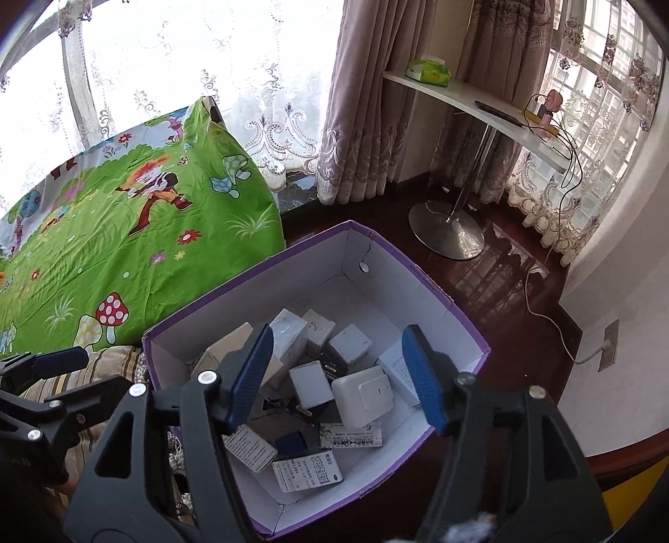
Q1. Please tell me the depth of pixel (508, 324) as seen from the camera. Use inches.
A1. 37 inches

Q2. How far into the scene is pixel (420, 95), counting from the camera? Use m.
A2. 0.94 meters

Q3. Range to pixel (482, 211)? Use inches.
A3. 57 inches

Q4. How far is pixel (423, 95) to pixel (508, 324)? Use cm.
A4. 110 centimeters

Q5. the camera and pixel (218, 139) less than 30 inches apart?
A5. Yes

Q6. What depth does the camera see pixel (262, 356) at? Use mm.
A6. 99 millimeters

